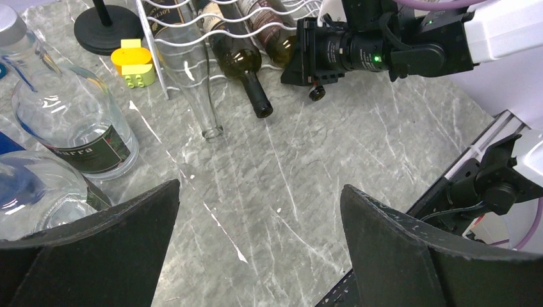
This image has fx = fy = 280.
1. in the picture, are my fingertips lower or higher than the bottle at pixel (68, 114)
lower
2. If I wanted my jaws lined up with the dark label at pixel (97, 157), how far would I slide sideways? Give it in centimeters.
20.6 left
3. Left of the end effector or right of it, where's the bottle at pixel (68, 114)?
left
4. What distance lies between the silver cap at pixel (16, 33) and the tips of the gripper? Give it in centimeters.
22.8
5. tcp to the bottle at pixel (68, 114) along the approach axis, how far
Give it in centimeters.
13.0
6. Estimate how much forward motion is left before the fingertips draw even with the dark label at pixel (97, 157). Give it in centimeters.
12.5
